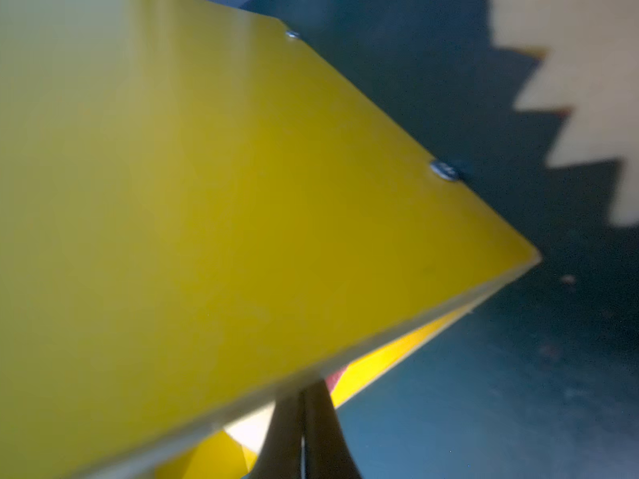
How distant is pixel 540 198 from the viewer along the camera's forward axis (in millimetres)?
83

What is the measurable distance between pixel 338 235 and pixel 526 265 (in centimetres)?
5.9

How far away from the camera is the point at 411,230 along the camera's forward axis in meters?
0.07

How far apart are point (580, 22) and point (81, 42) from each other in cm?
12.8

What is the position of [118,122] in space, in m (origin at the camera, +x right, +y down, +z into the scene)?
(-0.043, -0.023, 0.052)

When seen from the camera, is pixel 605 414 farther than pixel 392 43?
No

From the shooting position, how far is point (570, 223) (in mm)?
79

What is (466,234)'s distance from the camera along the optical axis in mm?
78

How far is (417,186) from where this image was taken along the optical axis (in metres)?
0.09

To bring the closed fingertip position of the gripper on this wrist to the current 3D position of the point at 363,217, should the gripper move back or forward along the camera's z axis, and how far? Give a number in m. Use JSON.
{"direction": "back", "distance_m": 0.032}

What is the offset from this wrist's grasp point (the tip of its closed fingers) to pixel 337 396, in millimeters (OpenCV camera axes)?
(20, 54, 91)

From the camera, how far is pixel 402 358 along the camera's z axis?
0.14 m

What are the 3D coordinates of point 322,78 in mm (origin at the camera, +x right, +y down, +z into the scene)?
(1, -72, 123)

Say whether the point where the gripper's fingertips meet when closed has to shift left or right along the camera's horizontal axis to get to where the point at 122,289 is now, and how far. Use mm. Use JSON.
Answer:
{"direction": "left", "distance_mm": 18}

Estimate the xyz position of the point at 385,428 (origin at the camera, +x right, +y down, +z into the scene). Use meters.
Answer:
(0.035, 0.096, 0.158)

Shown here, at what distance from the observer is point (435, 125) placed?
0.339ft

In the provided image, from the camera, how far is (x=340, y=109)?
106 millimetres

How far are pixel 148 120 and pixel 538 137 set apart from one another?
0.338 feet

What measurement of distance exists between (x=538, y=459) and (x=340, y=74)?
6.47 inches

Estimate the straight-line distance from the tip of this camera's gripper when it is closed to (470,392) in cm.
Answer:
6.9

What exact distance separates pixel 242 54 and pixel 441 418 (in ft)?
0.55

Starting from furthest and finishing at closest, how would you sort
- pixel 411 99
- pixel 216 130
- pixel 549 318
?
1. pixel 411 99
2. pixel 549 318
3. pixel 216 130

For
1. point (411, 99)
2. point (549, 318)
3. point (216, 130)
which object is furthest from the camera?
point (411, 99)

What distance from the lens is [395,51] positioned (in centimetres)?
11.1

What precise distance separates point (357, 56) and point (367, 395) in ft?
0.57

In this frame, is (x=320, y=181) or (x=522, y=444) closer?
(x=320, y=181)

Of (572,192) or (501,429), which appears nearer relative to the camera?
(572,192)
